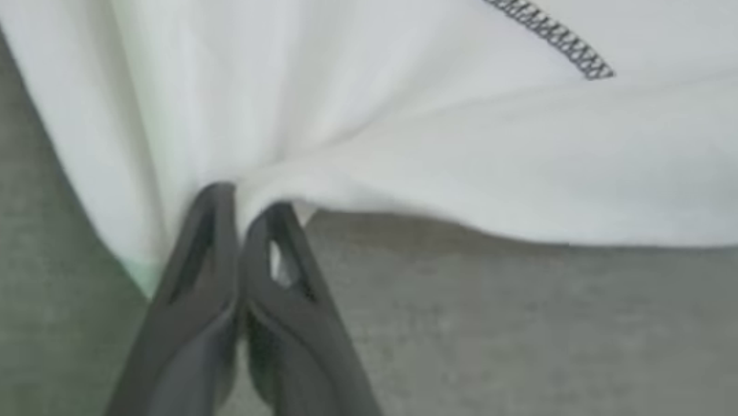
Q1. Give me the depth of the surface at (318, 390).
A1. Depth: 0.072 meters.

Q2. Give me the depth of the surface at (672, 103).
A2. Depth: 0.170 meters.

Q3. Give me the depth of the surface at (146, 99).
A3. Depth: 0.101 meters.

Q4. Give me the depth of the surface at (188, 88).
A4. Depth: 0.105 meters.

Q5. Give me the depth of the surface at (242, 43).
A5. Depth: 0.115 meters.

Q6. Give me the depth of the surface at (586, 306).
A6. Depth: 0.161 meters.

